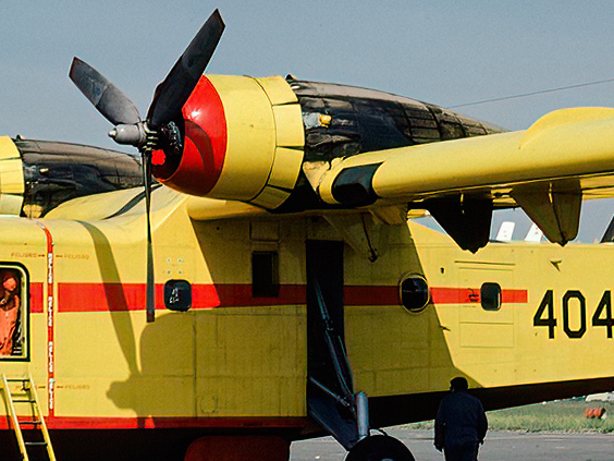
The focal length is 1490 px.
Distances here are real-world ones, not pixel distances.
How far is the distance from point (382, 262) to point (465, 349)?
186 centimetres

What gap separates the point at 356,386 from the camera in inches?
834

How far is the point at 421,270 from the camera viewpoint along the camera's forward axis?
71.3 feet

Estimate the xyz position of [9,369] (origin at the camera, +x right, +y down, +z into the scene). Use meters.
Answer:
(-3.84, 1.80, 19.33)

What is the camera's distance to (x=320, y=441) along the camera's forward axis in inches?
1930

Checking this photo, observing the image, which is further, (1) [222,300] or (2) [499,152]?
(1) [222,300]

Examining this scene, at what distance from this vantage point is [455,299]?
22.0 m

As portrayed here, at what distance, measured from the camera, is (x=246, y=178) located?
18291 millimetres

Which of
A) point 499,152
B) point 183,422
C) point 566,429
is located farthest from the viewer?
point 566,429

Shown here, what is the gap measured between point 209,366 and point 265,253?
177 centimetres

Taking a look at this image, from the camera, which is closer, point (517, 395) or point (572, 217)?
point (572, 217)

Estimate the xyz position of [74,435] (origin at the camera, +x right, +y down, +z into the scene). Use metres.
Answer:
(-3.06, 2.70, 19.65)

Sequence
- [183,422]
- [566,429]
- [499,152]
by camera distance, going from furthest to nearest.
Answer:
[566,429], [183,422], [499,152]

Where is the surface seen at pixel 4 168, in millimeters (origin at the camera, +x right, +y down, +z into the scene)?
(-4822, -986, 24013)

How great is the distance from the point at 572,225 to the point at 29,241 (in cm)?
702

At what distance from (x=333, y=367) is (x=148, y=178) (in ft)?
13.1

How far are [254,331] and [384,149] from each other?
3.44 metres

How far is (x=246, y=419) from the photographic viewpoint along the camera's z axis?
2048 centimetres

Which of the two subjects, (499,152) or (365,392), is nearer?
(499,152)

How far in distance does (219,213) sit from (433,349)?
156 inches

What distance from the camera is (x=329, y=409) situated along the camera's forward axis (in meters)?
20.8

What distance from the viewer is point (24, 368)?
763 inches

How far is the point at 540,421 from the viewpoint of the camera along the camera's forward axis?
72.8m
